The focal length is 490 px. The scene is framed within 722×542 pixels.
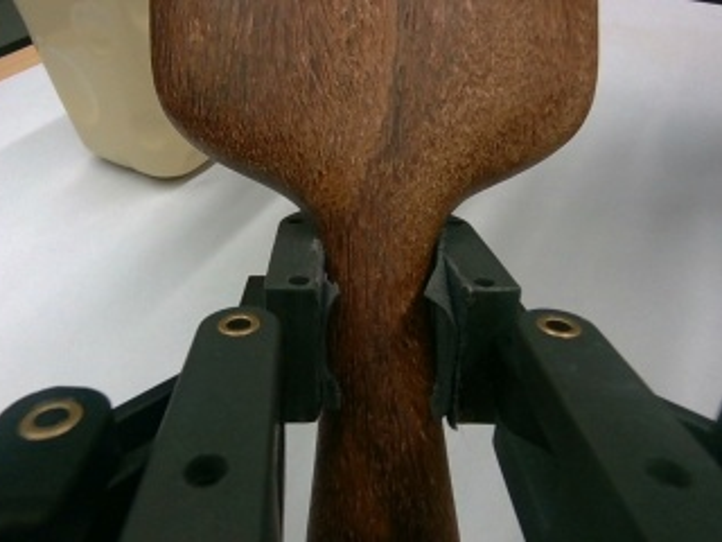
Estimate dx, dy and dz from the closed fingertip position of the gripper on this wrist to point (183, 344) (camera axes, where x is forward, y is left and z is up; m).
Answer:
(0.079, 0.075, -0.022)

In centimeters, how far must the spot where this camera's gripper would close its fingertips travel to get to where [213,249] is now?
13.8

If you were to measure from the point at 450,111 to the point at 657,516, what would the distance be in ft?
0.237

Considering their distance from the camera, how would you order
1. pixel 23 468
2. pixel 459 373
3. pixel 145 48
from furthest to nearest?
pixel 145 48 → pixel 459 373 → pixel 23 468

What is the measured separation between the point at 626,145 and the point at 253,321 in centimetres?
27.7

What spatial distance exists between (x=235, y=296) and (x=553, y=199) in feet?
0.538

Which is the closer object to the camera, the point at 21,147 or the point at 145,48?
the point at 145,48

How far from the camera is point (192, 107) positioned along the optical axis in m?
0.092

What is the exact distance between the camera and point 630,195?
254mm

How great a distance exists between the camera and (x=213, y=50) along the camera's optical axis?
0.296ft

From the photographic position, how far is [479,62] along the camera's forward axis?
0.307 feet

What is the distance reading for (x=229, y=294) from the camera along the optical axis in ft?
0.691

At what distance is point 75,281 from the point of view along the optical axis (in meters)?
0.216

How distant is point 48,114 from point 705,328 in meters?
0.390

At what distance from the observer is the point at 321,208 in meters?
0.096

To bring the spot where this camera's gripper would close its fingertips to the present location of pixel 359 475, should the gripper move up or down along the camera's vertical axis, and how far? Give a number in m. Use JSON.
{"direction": "down", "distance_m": 0.028}

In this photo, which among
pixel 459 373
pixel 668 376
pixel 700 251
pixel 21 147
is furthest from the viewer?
pixel 21 147

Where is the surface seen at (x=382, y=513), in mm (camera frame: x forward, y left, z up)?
(82, -3, -41)

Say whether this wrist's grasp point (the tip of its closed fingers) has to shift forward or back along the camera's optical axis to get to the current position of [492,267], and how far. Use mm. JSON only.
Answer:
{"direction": "back", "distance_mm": 28}

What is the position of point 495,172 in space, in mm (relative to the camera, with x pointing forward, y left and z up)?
(99, -26, 19)

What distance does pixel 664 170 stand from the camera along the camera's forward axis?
268 millimetres

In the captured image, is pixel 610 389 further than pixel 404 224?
No

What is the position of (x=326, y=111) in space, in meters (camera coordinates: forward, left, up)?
(0.093, 0.007, 0.030)

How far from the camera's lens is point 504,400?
8.0cm

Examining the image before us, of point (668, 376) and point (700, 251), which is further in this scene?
point (700, 251)

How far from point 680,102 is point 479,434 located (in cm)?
27.0

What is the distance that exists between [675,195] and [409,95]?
21.9 cm
